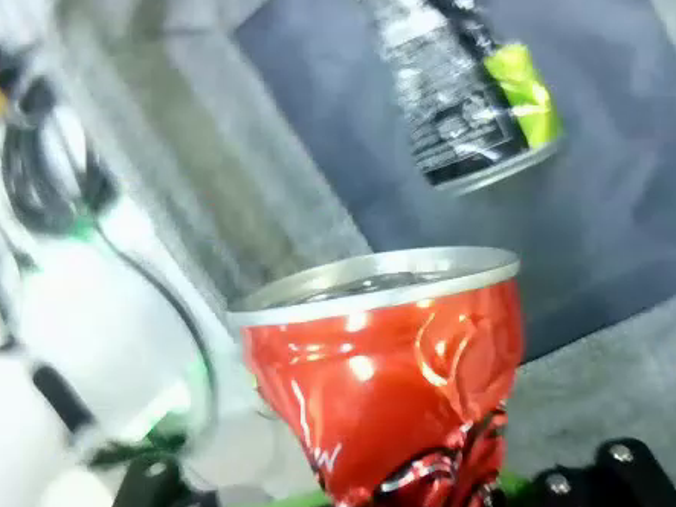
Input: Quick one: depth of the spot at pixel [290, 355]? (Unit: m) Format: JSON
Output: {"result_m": 0.100}
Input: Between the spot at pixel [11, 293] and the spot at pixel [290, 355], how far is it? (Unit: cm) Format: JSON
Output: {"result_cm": 54.4}
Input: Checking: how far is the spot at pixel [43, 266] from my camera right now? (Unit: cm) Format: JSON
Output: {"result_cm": 46.8}
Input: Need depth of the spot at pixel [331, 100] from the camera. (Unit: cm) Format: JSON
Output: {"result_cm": 23.0}
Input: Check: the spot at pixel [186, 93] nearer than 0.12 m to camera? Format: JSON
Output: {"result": false}
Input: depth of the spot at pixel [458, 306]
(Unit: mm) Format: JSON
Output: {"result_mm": 95}
